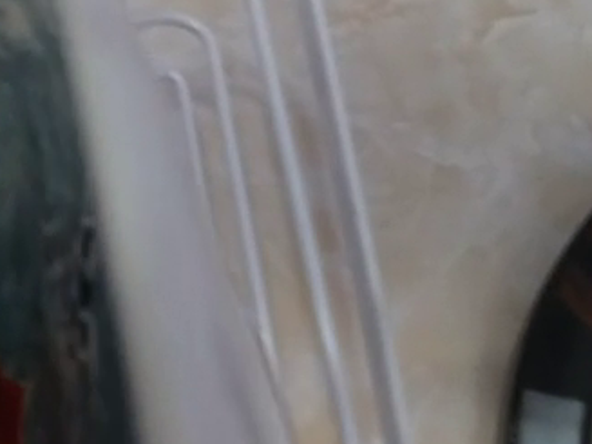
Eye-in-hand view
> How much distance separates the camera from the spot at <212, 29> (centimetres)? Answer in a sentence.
The estimated depth of the spot at <212, 29> from the camera is 29.6 centimetres.
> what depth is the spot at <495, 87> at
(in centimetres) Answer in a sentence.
The depth of the spot at <495, 87> is 31.0 centimetres.
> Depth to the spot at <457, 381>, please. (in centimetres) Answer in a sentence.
Looking through the camera, the spot at <457, 381> is about 28.1 centimetres away.
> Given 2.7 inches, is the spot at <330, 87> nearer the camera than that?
Nope
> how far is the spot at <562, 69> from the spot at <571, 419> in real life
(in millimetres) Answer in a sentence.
From the spot at <571, 419> to the spot at <562, 69> it is 124 millimetres.
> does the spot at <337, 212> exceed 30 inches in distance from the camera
Nope
